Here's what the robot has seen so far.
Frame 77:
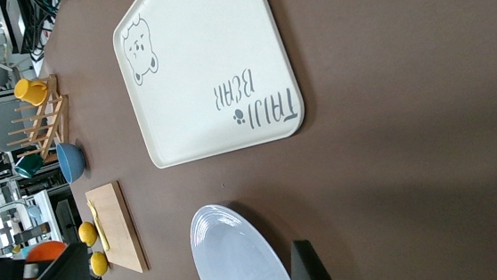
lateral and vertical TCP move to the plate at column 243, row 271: 2 in right and 8 in down.
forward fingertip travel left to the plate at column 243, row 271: 12 in.
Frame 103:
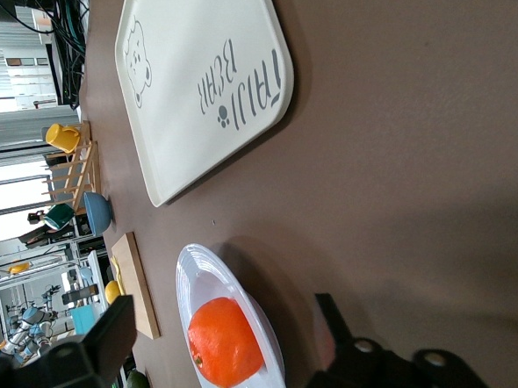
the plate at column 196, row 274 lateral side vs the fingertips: Left.
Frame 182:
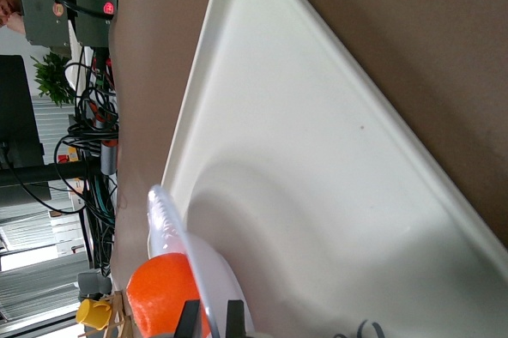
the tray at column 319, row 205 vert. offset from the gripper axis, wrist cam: 2 in up.
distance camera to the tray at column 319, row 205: 6 in.
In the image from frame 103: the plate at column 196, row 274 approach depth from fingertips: 7 in.
